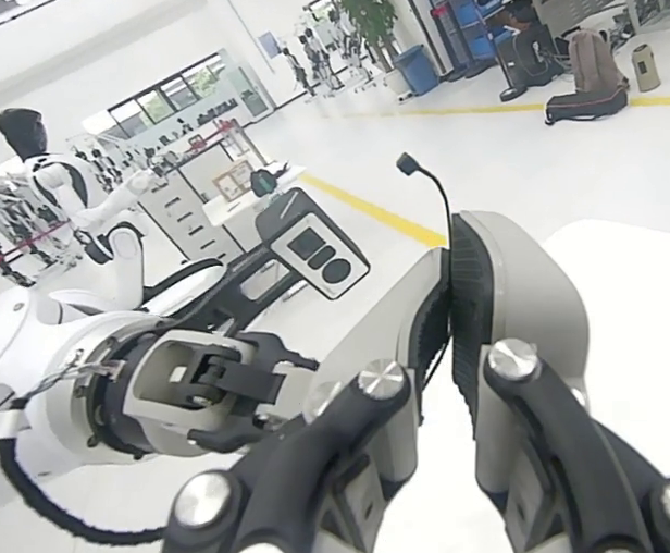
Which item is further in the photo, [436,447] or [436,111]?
[436,111]

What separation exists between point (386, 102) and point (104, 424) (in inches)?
231.79

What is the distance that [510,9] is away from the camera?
3.506 metres

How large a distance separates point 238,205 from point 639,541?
9.257ft

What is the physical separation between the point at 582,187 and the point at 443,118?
237.0 cm

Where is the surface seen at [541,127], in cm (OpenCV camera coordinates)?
(135.4, -97.9, 290.3)

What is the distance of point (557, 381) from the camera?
0.077m

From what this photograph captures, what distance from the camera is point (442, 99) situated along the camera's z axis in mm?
4734

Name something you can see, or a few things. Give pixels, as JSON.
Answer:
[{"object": "thin black zip tie", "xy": [435, 185]}]

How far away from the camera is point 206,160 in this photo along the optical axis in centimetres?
351.8

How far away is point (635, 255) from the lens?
0.594 meters

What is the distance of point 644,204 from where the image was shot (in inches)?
69.42

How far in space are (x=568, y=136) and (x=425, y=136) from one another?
1.634 meters

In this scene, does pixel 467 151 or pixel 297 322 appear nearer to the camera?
pixel 297 322

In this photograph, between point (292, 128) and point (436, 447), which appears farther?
point (292, 128)

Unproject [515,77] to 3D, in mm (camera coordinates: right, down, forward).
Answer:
(1436, -1590, 3538)

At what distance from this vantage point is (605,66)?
2.579 metres

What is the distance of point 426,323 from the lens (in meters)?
0.104
